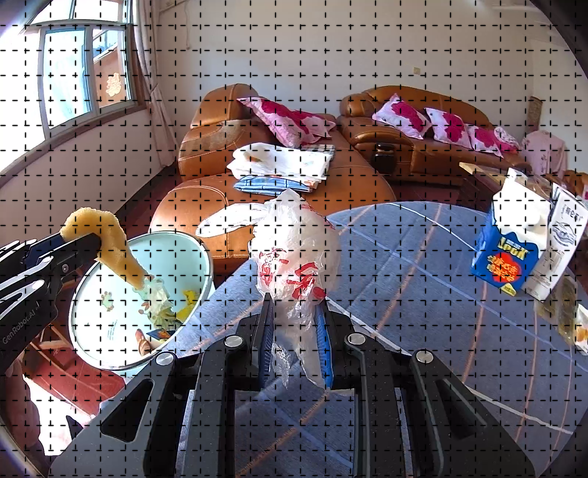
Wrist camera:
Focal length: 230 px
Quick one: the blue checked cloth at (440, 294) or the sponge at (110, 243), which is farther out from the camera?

the blue checked cloth

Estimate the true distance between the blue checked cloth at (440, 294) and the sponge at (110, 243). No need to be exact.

about 28 cm

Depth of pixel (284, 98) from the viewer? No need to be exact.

about 209 cm

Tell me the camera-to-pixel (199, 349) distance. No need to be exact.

about 14 cm

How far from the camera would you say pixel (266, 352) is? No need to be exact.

about 8 cm

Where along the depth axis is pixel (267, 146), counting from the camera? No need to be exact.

about 105 cm

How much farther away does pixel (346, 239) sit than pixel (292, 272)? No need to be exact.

about 14 cm

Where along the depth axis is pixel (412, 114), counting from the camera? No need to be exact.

about 161 cm

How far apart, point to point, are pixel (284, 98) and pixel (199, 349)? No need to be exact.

about 252 cm

